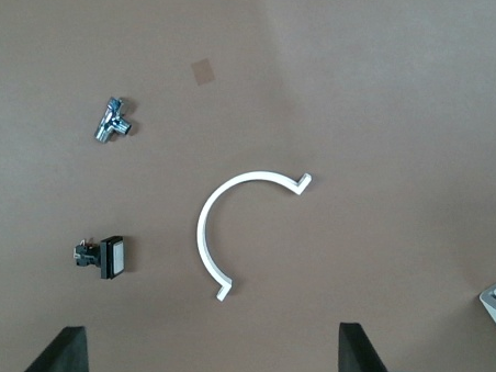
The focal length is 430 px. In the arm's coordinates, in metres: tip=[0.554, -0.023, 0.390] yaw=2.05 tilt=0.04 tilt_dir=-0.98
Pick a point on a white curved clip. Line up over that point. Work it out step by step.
White curved clip: at (295, 187)
Where the gripper would land: (246, 192)
Gap right in the image ~ 0.062 m
Gap up in the image ~ 0.008 m
Image right, in the arm's axes = (cos(yaw), sin(yaw)) = (cos(2.05), sin(2.05)) = (-0.461, 0.887)
Image up, in the arm's axes = (-sin(yaw), cos(yaw)) = (-0.887, -0.461)
Move = gap right * image right + gap up * image up = 0.062 * (-0.461, 0.887) + 0.008 * (-0.887, -0.461) = (-0.036, 0.051) m
Goal = tip + move = (0.554, -0.023) + (-0.036, 0.051) = (0.518, 0.028) m
Distance to move = sqrt((-0.036)**2 + 0.051**2) = 0.062 m
Lined up already (within 0.02 m)? 0.062 >= 0.02, so no
